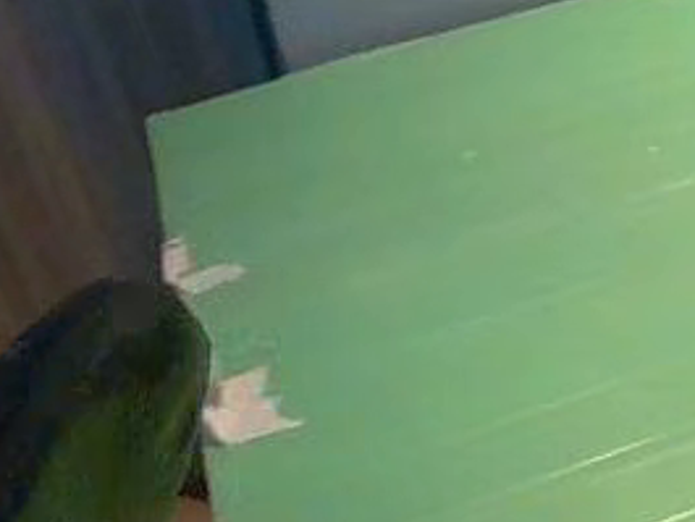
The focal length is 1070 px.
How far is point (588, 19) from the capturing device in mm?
728

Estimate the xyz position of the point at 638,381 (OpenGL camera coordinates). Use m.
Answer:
(0.110, -0.045, -0.393)

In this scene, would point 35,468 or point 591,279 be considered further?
point 591,279

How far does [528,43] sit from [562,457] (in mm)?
410

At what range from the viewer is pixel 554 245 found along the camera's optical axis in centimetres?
48.8

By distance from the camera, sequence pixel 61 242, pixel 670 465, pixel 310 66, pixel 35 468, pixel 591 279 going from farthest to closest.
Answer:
pixel 61 242, pixel 310 66, pixel 591 279, pixel 670 465, pixel 35 468

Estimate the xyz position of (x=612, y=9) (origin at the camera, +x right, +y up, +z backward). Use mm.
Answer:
(187, 178, -733)

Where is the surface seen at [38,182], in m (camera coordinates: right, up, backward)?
(-0.258, 0.067, -0.923)

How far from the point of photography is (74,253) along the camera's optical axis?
955 millimetres

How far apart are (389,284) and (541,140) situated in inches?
5.85

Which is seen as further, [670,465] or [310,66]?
[310,66]

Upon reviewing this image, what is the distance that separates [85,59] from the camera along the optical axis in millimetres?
884

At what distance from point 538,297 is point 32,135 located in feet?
1.896

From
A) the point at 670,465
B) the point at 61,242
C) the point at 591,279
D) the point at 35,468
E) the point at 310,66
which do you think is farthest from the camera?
the point at 61,242

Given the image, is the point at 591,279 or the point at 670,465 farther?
the point at 591,279

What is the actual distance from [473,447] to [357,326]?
100 millimetres

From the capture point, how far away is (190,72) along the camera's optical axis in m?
0.899

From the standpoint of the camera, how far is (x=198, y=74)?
0.900m

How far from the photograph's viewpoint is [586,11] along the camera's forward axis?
73.9 cm

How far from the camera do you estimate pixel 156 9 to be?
0.874 metres

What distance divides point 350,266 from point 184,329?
412mm

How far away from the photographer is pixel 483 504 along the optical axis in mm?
360

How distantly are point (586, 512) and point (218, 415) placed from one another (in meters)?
0.160
